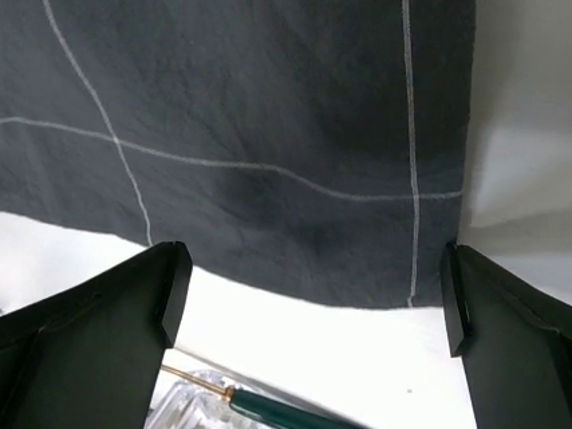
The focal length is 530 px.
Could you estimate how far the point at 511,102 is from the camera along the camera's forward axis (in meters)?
0.10

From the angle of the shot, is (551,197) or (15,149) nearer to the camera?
(551,197)

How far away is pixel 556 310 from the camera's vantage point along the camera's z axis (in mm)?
92

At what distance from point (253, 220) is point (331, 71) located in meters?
0.06

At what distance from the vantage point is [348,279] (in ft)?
0.55

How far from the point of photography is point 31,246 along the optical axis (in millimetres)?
272

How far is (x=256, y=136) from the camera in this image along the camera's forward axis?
142 millimetres

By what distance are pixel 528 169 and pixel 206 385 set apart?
220 millimetres

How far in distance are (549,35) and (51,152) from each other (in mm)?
161

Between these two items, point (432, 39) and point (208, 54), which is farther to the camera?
point (208, 54)

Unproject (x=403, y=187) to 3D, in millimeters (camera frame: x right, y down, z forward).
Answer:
(30, -7, 130)

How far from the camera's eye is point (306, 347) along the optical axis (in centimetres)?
22.7

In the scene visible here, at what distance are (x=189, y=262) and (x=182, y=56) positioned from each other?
0.06 metres

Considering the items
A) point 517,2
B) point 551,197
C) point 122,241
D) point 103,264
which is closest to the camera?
point 517,2

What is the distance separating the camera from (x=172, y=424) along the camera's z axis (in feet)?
0.94

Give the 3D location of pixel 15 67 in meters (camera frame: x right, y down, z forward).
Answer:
(-0.080, -0.044, 0.161)

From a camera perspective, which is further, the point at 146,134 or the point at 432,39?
the point at 146,134

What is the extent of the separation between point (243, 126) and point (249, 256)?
53 mm

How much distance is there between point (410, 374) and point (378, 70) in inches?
5.45

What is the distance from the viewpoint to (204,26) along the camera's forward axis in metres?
0.12

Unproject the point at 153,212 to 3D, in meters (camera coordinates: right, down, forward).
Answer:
(-0.045, -0.001, 0.187)

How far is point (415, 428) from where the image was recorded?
0.783ft

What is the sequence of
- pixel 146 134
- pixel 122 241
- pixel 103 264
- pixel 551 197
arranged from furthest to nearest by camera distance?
pixel 103 264 > pixel 122 241 > pixel 146 134 > pixel 551 197
